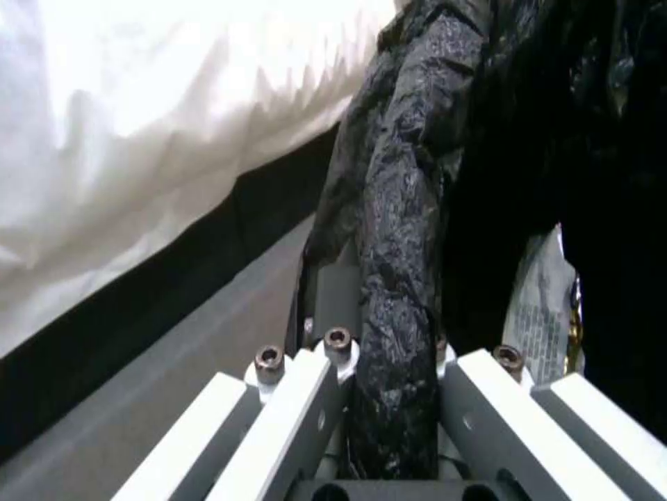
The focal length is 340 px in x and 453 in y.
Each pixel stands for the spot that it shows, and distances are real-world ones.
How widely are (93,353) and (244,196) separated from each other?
223 mm

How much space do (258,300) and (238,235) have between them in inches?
3.01

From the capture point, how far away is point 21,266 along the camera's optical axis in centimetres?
25.1

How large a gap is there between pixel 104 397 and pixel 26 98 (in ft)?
0.750

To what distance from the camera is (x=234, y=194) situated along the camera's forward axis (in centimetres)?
45.7

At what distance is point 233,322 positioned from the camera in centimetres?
45.6

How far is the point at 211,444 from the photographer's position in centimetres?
7.3

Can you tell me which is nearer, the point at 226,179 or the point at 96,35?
the point at 96,35

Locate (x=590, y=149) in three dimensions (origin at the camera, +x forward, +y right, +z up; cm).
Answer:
(17.8, 13.6, 4.1)

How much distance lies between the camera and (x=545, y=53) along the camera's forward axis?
6.14 inches

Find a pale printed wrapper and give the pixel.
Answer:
(541, 306)

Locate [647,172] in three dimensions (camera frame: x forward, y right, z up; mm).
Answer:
(169, 158, 30)

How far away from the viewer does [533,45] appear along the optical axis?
15.0 cm

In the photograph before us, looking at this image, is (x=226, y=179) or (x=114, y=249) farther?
(x=226, y=179)

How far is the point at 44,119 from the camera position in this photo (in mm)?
241

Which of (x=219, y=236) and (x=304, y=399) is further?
(x=219, y=236)

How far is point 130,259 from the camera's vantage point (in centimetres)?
33.1

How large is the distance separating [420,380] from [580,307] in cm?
15.5
